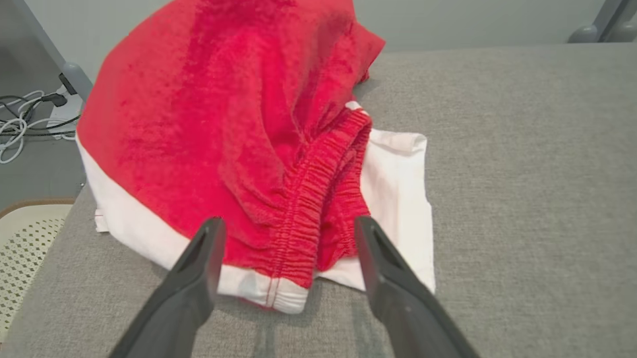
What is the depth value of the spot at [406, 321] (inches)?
about 2.7 in
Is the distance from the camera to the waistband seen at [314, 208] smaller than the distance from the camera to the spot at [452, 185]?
yep
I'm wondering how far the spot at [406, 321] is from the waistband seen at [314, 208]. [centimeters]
about 8.8 cm
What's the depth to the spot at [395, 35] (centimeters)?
about 58.9 cm
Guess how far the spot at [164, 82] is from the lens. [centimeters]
about 15.5 cm
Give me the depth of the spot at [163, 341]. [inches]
about 2.4 in
